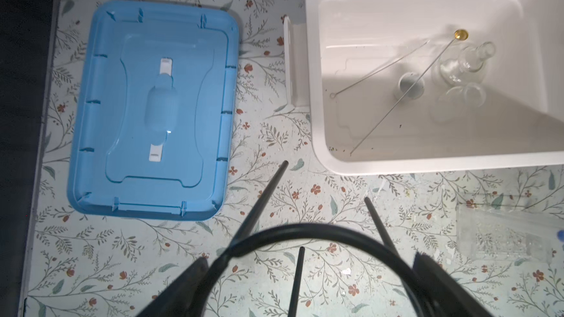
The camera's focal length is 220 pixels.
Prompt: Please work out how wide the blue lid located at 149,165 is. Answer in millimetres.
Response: Best guess: 247 mm.

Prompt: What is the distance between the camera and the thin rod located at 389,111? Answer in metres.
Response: About 0.386 m.

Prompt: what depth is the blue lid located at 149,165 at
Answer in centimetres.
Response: I'd say 36.1 cm.

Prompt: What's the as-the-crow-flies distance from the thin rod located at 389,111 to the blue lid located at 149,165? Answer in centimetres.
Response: I get 41.7 cm.

